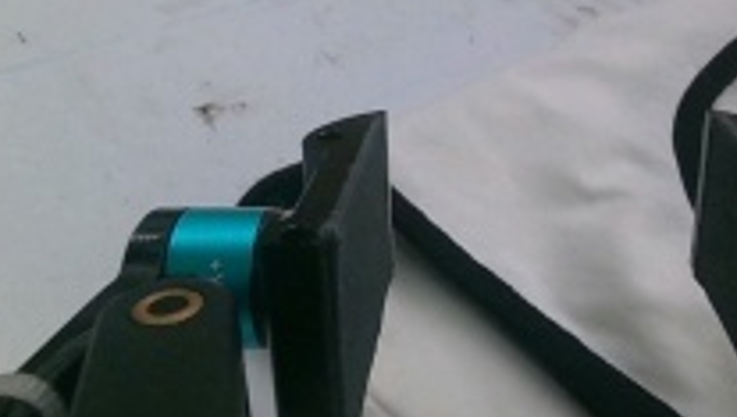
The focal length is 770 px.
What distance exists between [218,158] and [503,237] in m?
0.072

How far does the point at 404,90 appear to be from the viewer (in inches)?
8.70

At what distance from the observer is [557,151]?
0.208 meters

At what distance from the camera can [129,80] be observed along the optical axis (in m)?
0.213

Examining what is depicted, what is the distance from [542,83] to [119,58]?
0.120 metres

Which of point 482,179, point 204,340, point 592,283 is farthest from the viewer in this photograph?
point 482,179

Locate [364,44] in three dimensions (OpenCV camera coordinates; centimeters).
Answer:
(-0.1, -5.0, 23.5)

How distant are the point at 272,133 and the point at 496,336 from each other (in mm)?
79

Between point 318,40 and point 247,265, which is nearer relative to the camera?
point 247,265

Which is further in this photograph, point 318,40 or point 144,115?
point 318,40

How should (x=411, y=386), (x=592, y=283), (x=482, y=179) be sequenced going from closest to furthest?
(x=411, y=386), (x=592, y=283), (x=482, y=179)

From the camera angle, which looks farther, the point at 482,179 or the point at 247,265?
the point at 482,179

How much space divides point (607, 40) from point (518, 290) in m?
0.110

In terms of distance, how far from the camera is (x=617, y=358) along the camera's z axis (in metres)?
0.164

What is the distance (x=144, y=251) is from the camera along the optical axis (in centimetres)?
8.5

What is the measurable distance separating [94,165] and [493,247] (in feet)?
0.314

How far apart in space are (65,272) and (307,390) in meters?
0.102

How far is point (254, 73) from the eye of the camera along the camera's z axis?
0.219 meters

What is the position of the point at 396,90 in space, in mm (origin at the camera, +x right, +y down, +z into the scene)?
(9, -34, 221)

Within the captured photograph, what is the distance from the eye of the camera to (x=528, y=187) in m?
0.198

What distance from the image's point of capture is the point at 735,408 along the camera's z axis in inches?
6.18

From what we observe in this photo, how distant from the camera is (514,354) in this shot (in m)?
0.163

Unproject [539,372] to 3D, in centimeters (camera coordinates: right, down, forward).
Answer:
(3.6, 3.4, 16.1)
